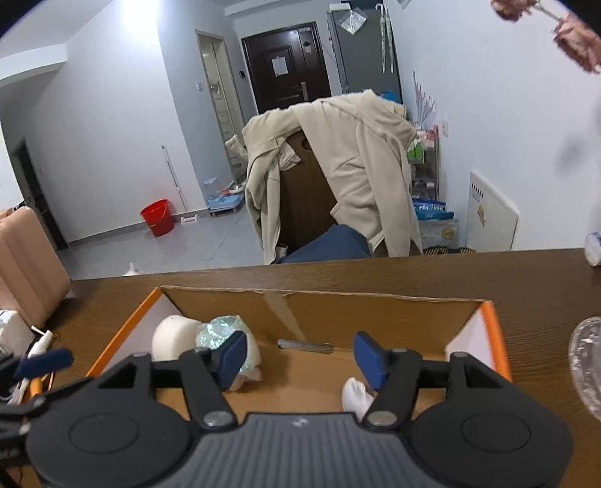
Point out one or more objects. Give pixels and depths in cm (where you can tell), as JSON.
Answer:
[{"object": "roll", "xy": [173, 334], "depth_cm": 24.1}, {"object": "clear plastic cup", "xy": [586, 360]}]

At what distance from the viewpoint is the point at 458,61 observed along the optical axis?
0.802m

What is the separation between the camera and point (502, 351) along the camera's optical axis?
14.5cm

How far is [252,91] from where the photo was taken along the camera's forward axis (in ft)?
12.195

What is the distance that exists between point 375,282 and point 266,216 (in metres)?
0.600

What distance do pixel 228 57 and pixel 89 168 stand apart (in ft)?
7.713

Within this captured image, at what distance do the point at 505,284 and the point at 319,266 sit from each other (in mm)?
252

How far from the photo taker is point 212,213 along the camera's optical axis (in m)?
2.652

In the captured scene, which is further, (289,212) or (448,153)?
(448,153)

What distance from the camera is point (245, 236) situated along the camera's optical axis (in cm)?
217.2

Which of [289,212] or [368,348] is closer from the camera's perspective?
[368,348]

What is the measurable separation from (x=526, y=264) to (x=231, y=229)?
2263 millimetres

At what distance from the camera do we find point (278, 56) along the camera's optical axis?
130.27 inches

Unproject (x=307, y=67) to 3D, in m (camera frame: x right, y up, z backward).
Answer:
(0.074, 3.075, -3.397)

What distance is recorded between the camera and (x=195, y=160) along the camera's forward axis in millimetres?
2405

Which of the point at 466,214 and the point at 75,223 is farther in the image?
the point at 75,223

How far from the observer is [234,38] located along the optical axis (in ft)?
9.874

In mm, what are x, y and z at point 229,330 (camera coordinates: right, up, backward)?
(-64, -52, -236)
